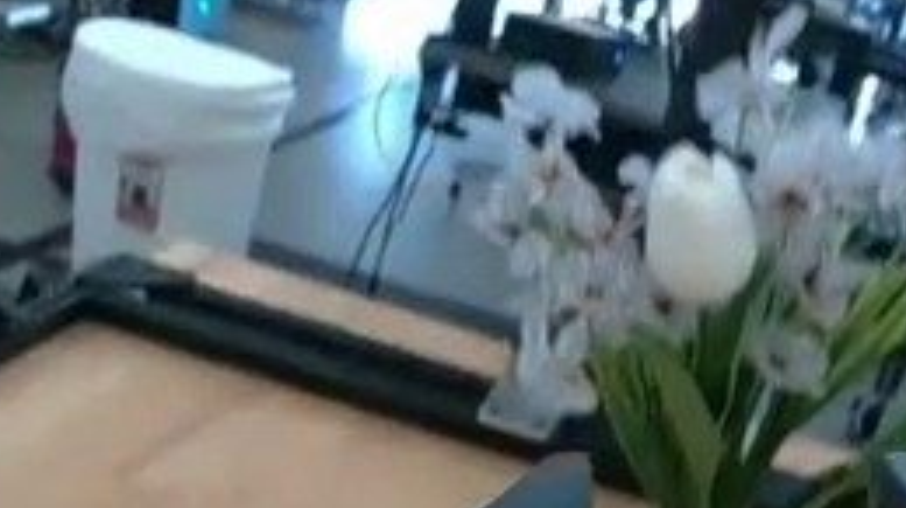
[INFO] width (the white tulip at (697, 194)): 3.3 cm
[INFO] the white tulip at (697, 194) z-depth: 34.1 cm
